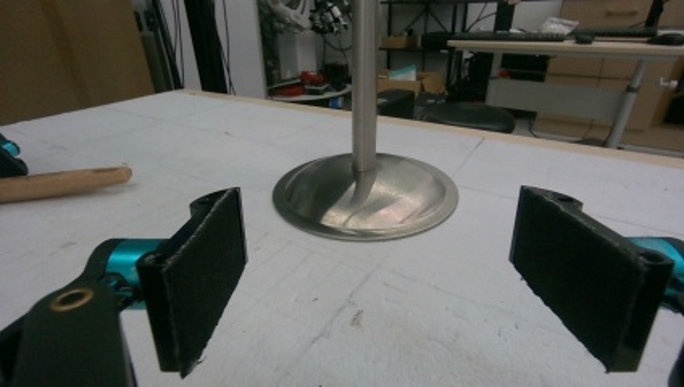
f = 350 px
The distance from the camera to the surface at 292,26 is 2.939 m.
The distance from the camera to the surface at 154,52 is 2.029 m.
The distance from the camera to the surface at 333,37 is 3.586 m.
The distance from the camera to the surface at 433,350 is 0.152 m.
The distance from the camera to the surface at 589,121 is 2.101 m.
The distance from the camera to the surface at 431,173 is 0.295 m.
